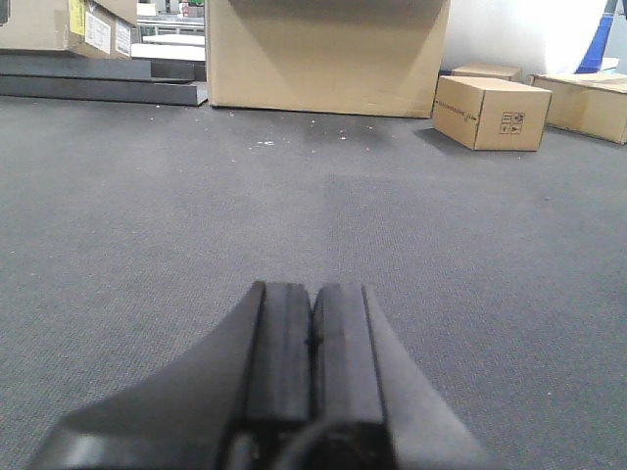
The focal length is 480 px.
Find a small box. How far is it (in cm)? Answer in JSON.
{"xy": [484, 113], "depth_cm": 73.4}
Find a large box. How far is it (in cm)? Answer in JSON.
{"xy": [356, 56], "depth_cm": 91.2}
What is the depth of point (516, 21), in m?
1.007
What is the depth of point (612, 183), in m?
0.651
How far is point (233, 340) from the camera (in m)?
0.091
